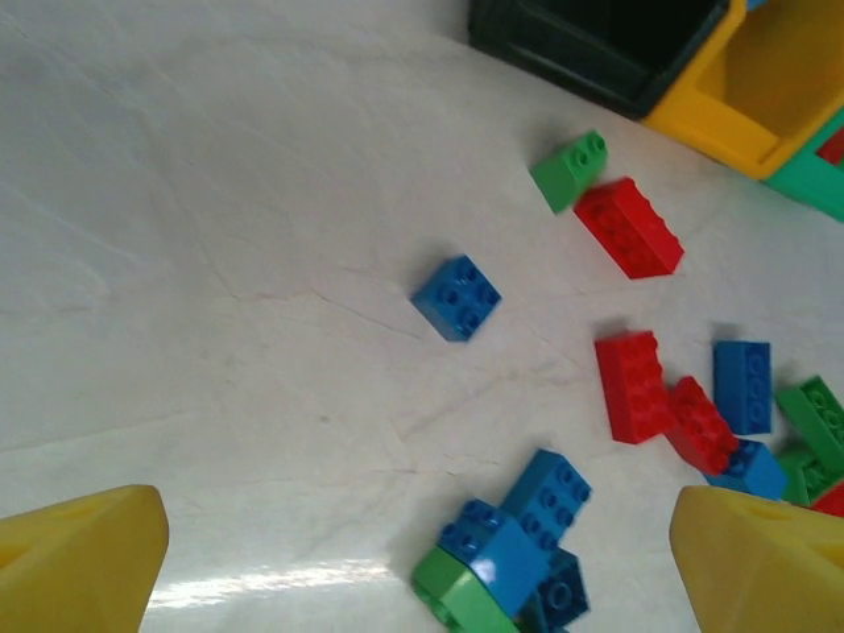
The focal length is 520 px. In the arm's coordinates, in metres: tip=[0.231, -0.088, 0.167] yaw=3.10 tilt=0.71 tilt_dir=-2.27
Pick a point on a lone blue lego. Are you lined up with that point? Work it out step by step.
Lone blue lego: pixel (456, 296)
Where the gripper would land if lowered straight down: (254, 427)
Offset right in the image ≈ 0.090 m
Offset up in the image ≈ 0.060 m
Image right, in the arm's axes = (cos(yaw), sin(yaw)) = (cos(3.10), sin(3.10)) = (-0.999, 0.042)
Image up, in the arm's axes = (-sin(yaw), cos(yaw)) = (-0.042, -0.999)
Move = offset right × image right + offset up × image up = 0.090 × (-0.999, 0.042) + 0.060 × (-0.042, -0.999) = (-0.092, -0.056) m
Goal = tip + move = (0.231, -0.088) + (-0.092, -0.056) = (0.139, -0.144) m
Length of the move = √((-0.092)² + (-0.056)²) = 0.108 m
Lined up (within 0.02 m)? 0.108 ≥ 0.02, so no
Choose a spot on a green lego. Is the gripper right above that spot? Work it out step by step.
Green lego: pixel (569, 169)
Where the gripper would land if lowered straight down: (254, 427)
Offset right in the image ≈ 0.155 m
Offset up in the image ≈ 0.132 m
Image right, in the arm's axes = (cos(yaw), sin(yaw)) = (cos(3.10), sin(3.10)) = (-0.999, 0.042)
Image up, in the arm's axes = (-sin(yaw), cos(yaw)) = (-0.042, -0.999)
Move = offset right × image right + offset up × image up = 0.155 × (-0.999, 0.042) + 0.132 × (-0.042, -0.999) = (-0.160, -0.125) m
Goal = tip + move = (0.231, -0.088) + (-0.160, -0.125) = (0.071, -0.213) m
Length of the move = √((-0.160)² + (-0.125)²) = 0.203 m
Lined up (within 0.02 m)? 0.203 ≥ 0.02, so no
